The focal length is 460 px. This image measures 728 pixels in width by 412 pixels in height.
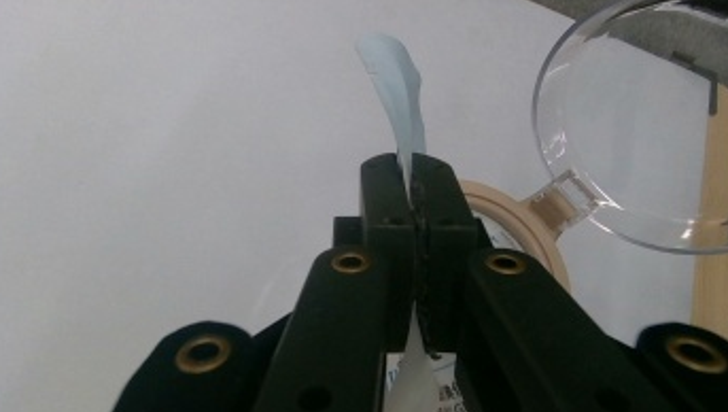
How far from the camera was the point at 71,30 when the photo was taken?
28.6 cm

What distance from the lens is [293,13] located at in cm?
31.5

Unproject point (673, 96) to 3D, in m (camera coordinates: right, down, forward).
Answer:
(0.231, -0.081, 0.336)

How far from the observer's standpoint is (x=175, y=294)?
0.23 metres

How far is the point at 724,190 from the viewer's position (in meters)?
0.32

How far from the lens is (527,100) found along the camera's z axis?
0.32 meters

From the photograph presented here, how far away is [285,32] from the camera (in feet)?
1.01

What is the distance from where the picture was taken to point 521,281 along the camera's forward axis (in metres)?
0.07

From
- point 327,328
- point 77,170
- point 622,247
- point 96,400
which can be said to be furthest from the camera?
point 622,247

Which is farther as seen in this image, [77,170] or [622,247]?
[622,247]

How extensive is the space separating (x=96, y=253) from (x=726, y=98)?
1.498 ft

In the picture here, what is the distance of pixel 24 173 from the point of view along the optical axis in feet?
0.81

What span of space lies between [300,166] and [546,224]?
0.485ft

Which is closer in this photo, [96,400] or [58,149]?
[96,400]

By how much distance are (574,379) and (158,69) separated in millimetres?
294

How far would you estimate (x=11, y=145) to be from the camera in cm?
25.2

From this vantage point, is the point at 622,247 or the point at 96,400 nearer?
the point at 96,400

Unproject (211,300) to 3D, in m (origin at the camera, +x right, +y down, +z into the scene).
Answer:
(-0.078, 0.048, 0.236)

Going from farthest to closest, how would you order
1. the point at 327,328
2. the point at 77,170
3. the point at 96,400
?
the point at 77,170 → the point at 96,400 → the point at 327,328

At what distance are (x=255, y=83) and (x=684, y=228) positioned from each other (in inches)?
9.39

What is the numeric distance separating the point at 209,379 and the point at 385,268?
0.106 feet

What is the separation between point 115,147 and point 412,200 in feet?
0.73

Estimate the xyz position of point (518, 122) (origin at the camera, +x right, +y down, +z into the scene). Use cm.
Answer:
(10.4, -5.6, 30.7)
